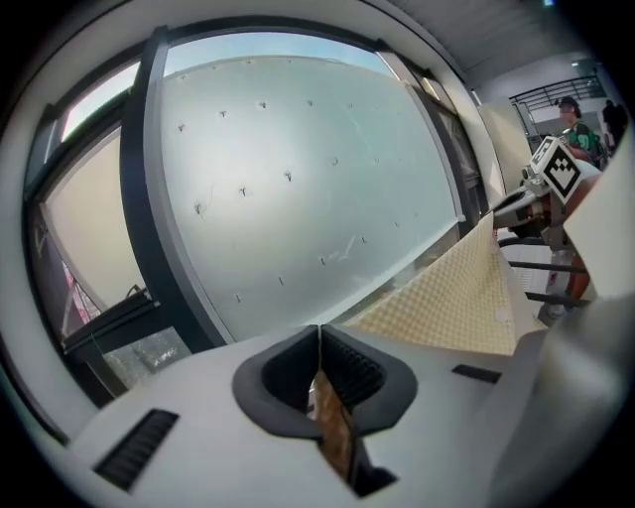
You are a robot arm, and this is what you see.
**nearer the camera? point [433, 143] or point [389, 183]
Answer in a sentence.**
It looks like point [389, 183] is nearer.

**nearer the camera? point [329, 307] or point [239, 264]
Answer in a sentence.**
It looks like point [239, 264] is nearer.

**nearer the camera? point [259, 330] or point [371, 180]
Answer in a sentence.**
It looks like point [259, 330] is nearer.

**For this image, determine the depth of point [340, 157]. Tell me briefly.**
Roughly 523 millimeters.

**How far would I have to move to get from point [259, 330] to point [239, 264] in a straight line? Tell me briefly.**
Roughly 238 millimeters in a straight line.

**Point [329, 307] from point [389, 183], distance? Answer in a sentence.**
That's roughly 607 millimeters.

